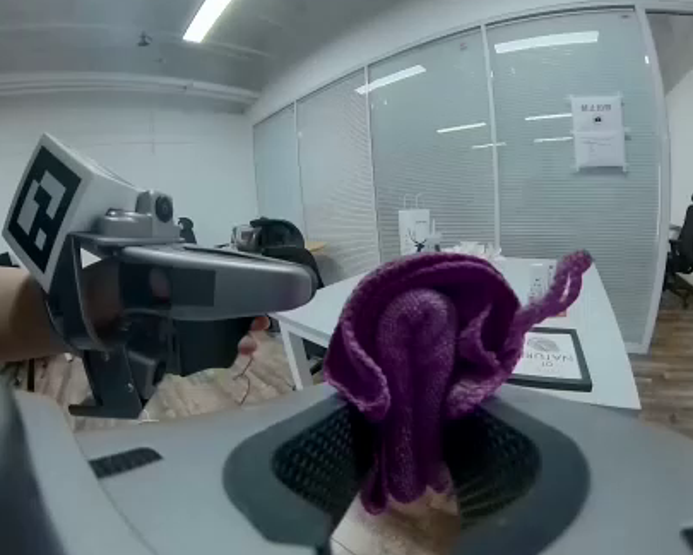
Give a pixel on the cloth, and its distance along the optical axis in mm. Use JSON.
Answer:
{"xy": [416, 340], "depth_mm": 82}

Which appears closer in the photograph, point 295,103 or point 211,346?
point 211,346

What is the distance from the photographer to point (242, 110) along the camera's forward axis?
354.5 centimetres

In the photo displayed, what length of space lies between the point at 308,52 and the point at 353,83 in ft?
3.158

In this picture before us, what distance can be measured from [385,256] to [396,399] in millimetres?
2343

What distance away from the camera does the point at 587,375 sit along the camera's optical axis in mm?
308

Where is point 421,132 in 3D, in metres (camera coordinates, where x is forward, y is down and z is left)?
(1.828, -1.169, -0.566)

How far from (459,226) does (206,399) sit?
2200 millimetres

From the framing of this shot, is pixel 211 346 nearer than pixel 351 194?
Yes

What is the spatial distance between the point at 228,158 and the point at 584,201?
13.897ft

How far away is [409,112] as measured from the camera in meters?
1.849

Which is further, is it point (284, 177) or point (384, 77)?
point (284, 177)

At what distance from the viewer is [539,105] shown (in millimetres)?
1172

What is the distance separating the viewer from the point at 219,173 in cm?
352.2

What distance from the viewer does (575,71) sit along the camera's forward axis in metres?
0.927

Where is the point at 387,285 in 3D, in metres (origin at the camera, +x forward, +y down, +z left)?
(0.086, 0.003, -0.014)

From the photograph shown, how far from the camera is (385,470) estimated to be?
3.44 inches

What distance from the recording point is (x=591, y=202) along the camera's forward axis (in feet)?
3.717
